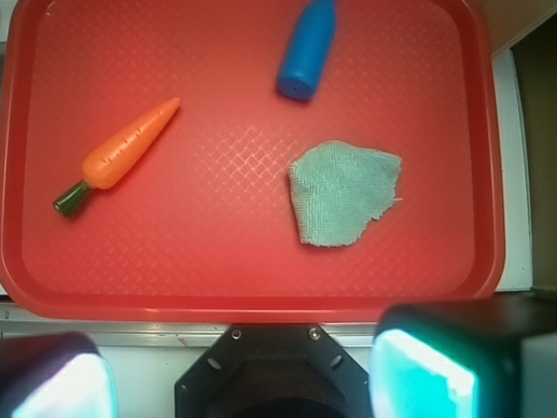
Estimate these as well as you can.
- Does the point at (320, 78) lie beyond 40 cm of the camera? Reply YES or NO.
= NO
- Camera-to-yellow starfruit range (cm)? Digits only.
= can't see any yellow starfruit
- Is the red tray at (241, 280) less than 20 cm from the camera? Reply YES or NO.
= NO
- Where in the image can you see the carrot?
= (129, 145)
